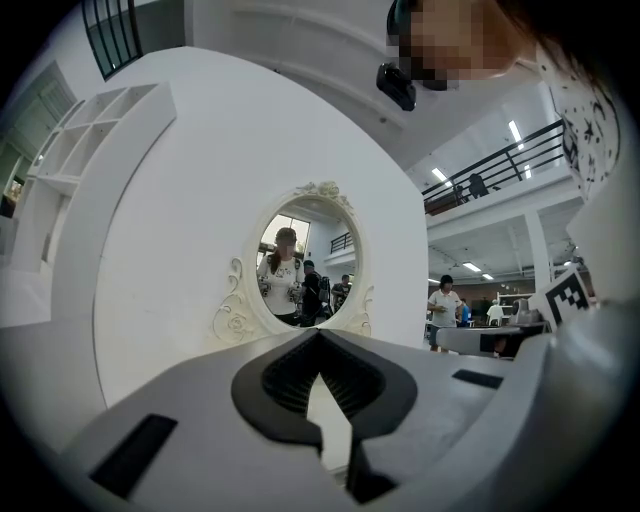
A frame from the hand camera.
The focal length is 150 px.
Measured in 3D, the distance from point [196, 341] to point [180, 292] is 19 cm.
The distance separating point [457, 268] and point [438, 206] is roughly 254 cm.
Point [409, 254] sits 90 cm from the camera.
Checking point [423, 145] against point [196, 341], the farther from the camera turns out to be point [423, 145].
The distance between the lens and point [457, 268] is 400 cm.
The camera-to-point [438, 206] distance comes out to 302 cm.
